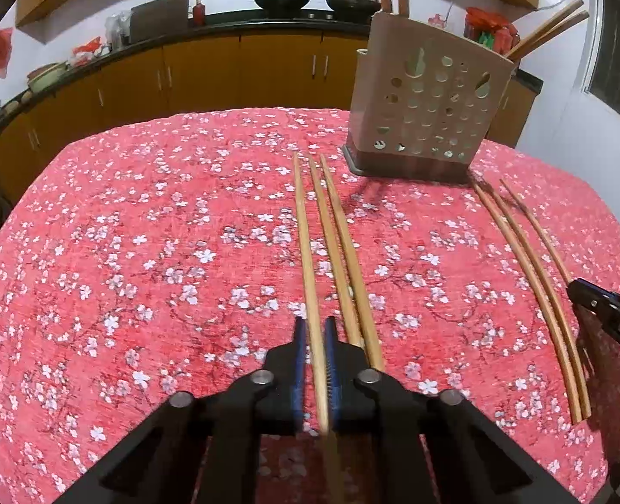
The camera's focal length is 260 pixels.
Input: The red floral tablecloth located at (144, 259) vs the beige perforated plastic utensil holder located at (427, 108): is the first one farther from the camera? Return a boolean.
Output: false
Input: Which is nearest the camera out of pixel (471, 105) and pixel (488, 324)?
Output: pixel (488, 324)
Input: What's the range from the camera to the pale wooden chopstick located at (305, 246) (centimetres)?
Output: 16.5
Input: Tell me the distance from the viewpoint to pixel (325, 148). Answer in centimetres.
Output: 25.4
